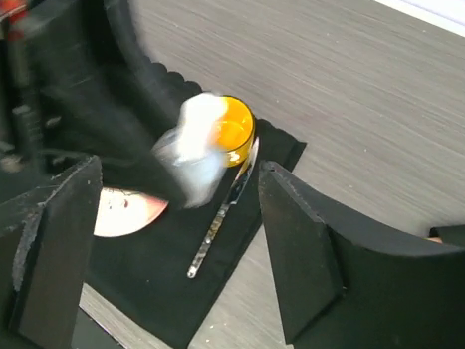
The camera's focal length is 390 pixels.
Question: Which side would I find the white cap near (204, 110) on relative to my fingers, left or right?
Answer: Right.

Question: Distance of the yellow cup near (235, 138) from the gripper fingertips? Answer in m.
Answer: Roughly 0.438 meters.

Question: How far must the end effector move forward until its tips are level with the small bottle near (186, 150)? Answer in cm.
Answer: Roughly 2.7 centimeters.

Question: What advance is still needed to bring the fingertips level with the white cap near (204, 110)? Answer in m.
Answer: Roughly 0.032 meters.

